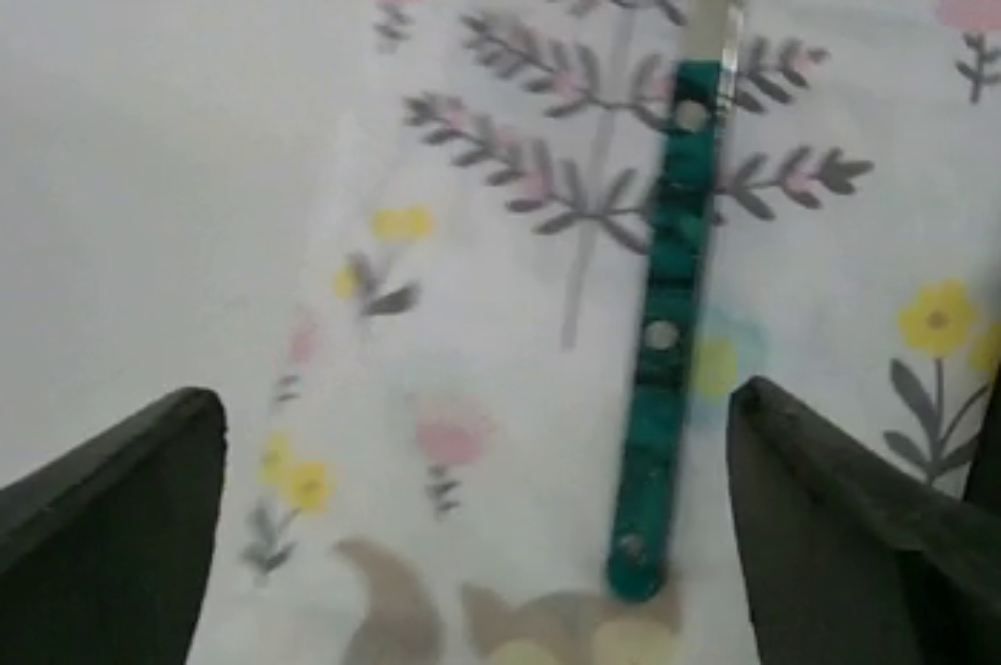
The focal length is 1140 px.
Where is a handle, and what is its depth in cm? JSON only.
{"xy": [689, 161], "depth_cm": 23.9}
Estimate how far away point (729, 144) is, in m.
0.24
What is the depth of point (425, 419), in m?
0.27
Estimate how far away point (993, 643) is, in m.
0.07
